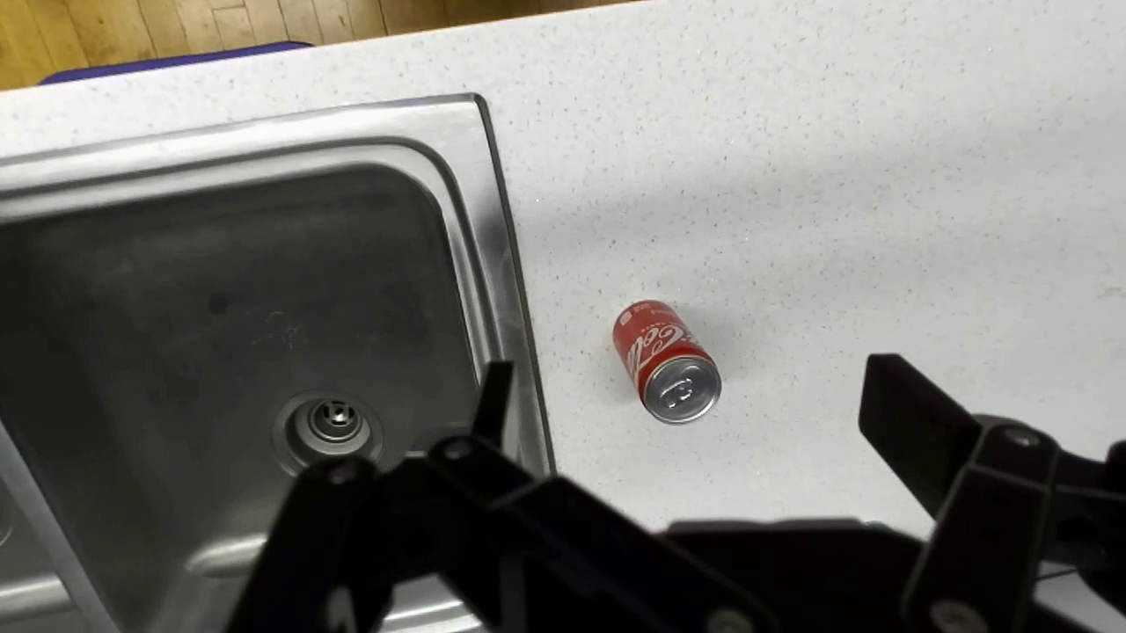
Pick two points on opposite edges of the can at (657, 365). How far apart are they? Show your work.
Physical size ~ 5.3 cm
Opposite edges: (634, 384), (695, 338)
Size in the image = sqrt((695 - 634)**2 + (384 - 338)**2) = 76 px
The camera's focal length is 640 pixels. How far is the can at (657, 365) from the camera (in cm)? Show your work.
Depth = focal length * physical size / size in the image = 640 * 5.3 / 76 = 44.6 cm
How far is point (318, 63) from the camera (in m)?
0.425
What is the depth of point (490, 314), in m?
0.504
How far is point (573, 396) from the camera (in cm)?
54.3
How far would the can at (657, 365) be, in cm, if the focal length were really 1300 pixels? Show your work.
Depth = focal length * physical size / size in the image = 1300 * 5.3 / 76 = 90.7 cm
